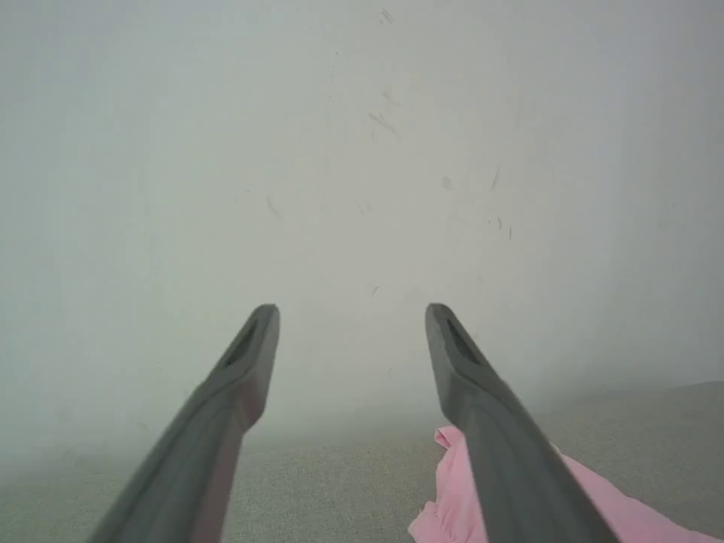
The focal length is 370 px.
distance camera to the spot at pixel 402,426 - 55 cm
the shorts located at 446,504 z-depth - 30 cm
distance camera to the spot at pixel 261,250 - 42 cm
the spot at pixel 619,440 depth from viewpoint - 41 cm
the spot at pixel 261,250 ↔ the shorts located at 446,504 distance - 30 cm
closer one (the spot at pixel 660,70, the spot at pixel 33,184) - the spot at pixel 33,184
